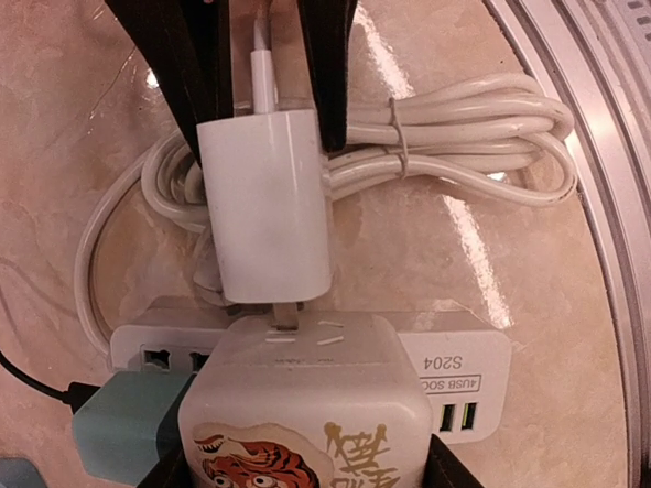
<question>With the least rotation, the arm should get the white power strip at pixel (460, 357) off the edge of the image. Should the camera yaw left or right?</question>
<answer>left</answer>
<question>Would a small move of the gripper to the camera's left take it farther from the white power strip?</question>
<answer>yes</answer>
